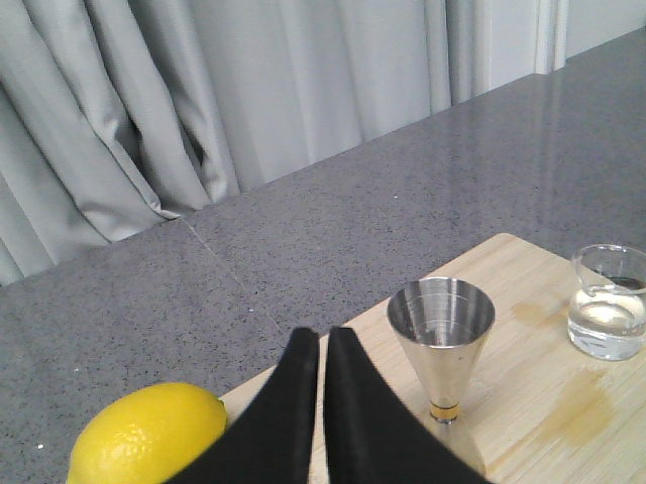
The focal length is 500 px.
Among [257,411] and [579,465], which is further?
[579,465]

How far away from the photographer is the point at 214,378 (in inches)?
15.35

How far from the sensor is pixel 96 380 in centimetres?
40.7

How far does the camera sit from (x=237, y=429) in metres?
0.070

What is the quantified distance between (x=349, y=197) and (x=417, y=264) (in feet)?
0.534

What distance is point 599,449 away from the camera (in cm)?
27.7

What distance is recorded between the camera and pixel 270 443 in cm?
6.7

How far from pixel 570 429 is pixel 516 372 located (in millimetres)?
47

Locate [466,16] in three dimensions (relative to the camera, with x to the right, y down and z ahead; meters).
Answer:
(0.221, -0.317, 0.775)

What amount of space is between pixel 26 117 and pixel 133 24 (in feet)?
0.472

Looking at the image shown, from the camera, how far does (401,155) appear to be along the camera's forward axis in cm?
68.4

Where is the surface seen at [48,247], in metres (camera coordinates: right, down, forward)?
(-0.305, 0.029, 0.558)

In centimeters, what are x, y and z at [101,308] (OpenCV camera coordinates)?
(-21.7, 8.4, 48.9)

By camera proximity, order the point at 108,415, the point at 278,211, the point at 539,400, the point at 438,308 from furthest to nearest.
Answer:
the point at 278,211
the point at 539,400
the point at 108,415
the point at 438,308

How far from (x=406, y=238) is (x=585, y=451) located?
10.50 inches

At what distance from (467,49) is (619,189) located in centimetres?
37.3

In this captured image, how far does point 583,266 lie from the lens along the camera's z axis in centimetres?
33.0

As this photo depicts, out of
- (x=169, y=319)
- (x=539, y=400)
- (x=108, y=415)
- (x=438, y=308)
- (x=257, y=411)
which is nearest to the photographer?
(x=257, y=411)

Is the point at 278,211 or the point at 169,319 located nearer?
the point at 169,319

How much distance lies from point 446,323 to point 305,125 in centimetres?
48.7

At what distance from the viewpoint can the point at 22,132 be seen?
0.512m

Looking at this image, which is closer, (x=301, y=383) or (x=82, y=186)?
(x=301, y=383)

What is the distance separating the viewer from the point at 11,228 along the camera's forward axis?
0.531 meters
